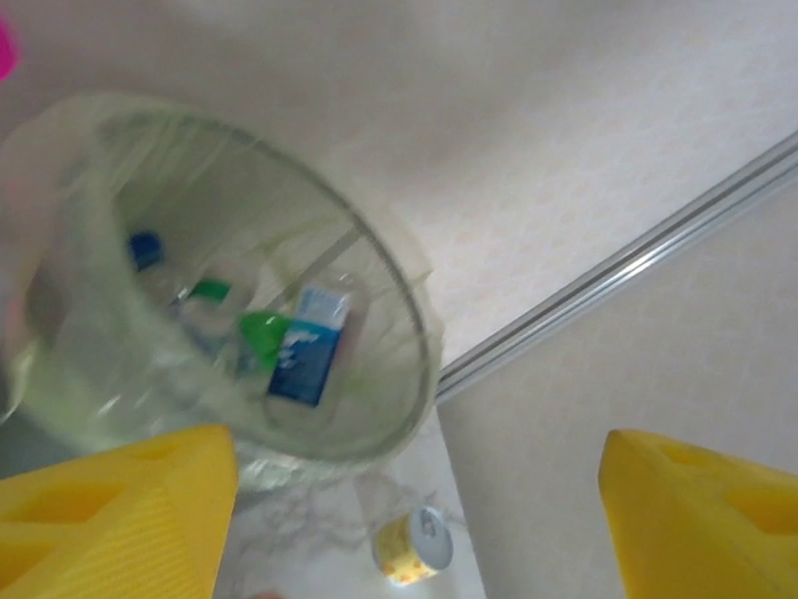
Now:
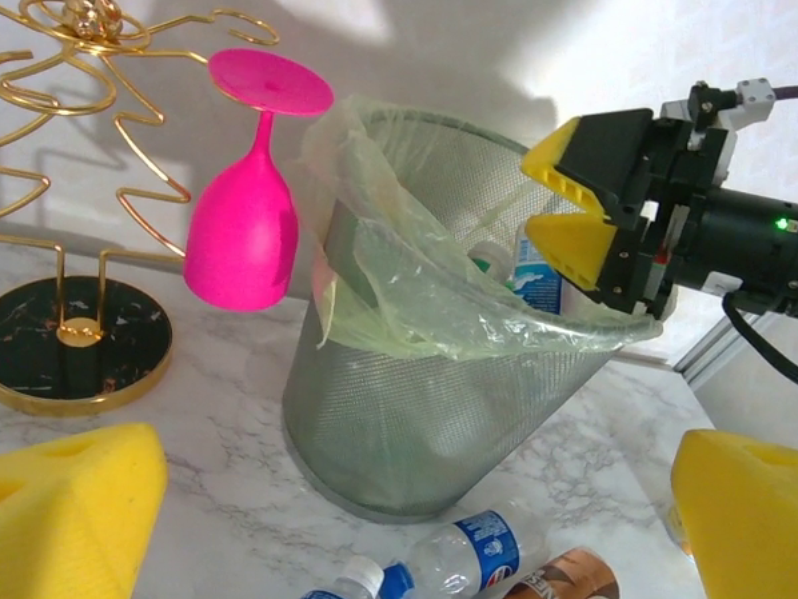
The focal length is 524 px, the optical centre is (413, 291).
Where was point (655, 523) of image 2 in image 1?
[364, 544]
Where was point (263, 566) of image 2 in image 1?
out of view
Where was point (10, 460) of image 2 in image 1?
on the gripper
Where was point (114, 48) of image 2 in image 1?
out of view
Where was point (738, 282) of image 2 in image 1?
moved
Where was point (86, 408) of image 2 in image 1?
out of view
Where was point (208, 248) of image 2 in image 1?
out of view
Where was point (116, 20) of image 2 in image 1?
out of view
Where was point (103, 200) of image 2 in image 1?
out of view
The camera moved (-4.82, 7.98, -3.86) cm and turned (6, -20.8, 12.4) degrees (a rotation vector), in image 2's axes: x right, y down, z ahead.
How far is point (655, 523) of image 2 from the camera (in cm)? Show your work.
Match in image 1: (364, 544)
Lens distortion: small
Without the rotation = (364, 544) rotated by (-6, 20.8, -12.4) degrees = (630, 615)
Disparity in y = 615 - 523 = 92 px
Pixels from centre = 615 - 291 = 324 px
Depth = (focal length × move down - pixels from centre × move ahead) / disparity = (524 × 7.98 - 324 × (-3.86)) / 92 = (4181.52 - (-1250.64)) / 92 = 5432.16 / 92 = 59.0 cm
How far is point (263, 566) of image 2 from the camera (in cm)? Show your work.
Match in image 1: out of view, so can't triangulate
Depth by eye ≈ 40.1 cm
